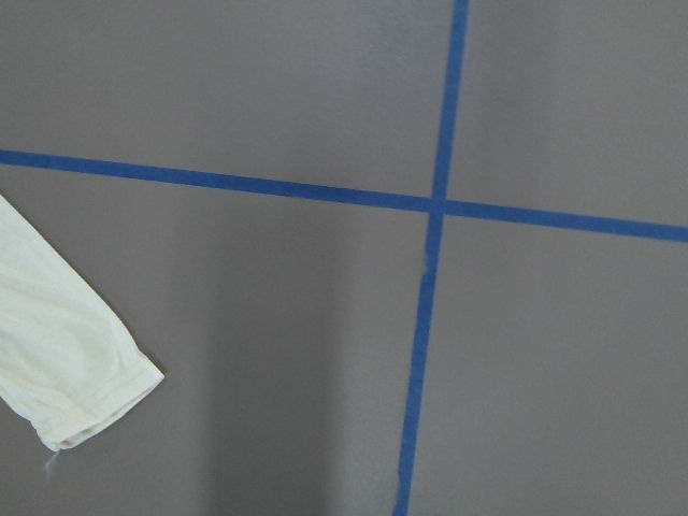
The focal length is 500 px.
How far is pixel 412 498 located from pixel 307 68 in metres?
0.300

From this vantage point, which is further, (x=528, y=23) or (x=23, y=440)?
(x=23, y=440)

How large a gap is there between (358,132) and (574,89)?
14.4 cm

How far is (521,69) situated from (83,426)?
38.6 cm

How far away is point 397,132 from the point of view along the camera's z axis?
334 mm

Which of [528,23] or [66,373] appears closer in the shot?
[528,23]

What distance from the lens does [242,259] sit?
34.2 centimetres

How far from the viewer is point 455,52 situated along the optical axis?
0.331m

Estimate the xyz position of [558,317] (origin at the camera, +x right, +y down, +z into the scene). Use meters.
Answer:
(0.141, 0.040, 0.329)

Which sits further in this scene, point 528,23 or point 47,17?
point 47,17

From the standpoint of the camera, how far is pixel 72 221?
0.350m

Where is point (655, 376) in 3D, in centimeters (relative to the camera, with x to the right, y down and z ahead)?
(20.3, 7.9, 32.5)

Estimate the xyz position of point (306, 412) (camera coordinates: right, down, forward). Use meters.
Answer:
(-0.026, 0.107, 0.340)

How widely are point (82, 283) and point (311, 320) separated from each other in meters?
0.164

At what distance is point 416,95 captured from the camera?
33.3 cm

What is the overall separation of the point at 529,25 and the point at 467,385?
243 mm

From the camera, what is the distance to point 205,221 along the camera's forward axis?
13.52 inches

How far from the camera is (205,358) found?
34.4 cm

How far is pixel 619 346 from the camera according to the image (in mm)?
326

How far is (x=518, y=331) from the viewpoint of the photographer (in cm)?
33.0

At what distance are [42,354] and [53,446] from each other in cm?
6.6
